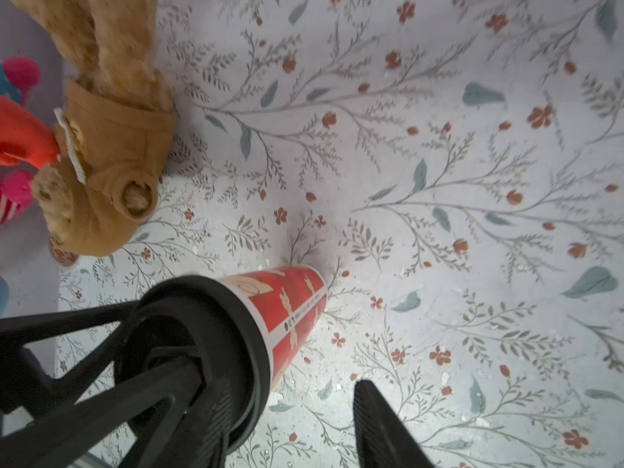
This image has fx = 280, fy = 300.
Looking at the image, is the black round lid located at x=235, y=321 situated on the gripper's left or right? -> I'd say left.
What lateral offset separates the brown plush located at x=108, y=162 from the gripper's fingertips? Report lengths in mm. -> Something like 199 millimetres to the left.
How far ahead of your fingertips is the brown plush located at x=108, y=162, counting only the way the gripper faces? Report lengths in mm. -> The brown plush located at x=108, y=162: 242 millimetres.
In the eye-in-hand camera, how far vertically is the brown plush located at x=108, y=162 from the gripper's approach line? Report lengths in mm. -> Offset is 17 millimetres up.
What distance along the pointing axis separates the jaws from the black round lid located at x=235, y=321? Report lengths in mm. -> 42 millimetres.
